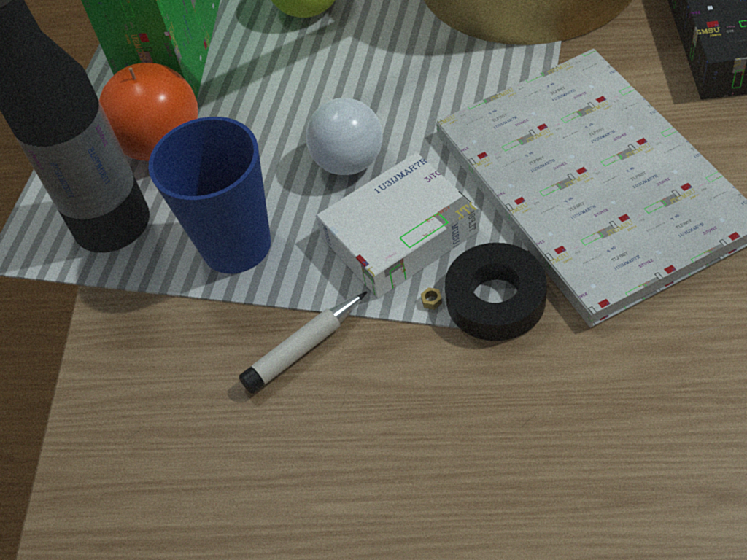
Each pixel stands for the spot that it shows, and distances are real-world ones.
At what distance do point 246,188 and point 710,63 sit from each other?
1.161 ft

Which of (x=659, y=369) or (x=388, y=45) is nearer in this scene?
(x=659, y=369)

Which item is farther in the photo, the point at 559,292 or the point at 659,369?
the point at 559,292

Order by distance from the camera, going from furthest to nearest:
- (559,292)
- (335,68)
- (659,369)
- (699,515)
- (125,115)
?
(335,68) → (125,115) → (559,292) → (659,369) → (699,515)

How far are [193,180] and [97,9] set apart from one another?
15.8 cm

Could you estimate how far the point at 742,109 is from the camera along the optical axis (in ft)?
2.527

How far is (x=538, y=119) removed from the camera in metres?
0.765

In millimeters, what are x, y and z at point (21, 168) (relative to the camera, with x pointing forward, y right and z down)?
(1975, -678, -216)

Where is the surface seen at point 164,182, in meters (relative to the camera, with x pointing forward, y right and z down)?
(0.689, -0.140, -0.065)

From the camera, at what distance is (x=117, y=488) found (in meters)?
0.648

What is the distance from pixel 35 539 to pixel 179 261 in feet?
0.716

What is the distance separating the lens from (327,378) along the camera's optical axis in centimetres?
67.7

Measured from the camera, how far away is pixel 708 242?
682 mm

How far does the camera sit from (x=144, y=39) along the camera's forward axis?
782 millimetres

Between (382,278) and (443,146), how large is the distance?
0.143 meters

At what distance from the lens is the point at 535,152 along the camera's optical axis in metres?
0.747

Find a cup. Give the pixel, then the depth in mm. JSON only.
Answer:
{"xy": [210, 168], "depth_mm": 723}

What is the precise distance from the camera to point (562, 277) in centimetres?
68.1
